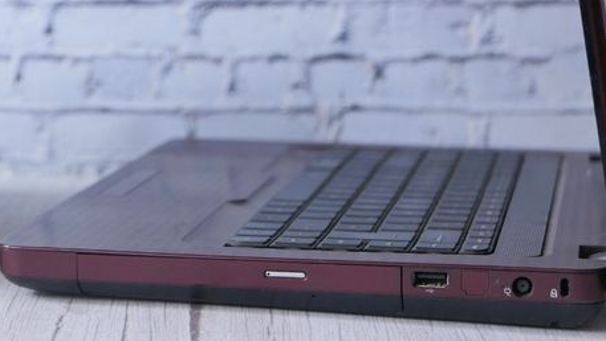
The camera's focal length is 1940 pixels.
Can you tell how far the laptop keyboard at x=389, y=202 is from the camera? 87.6 centimetres.
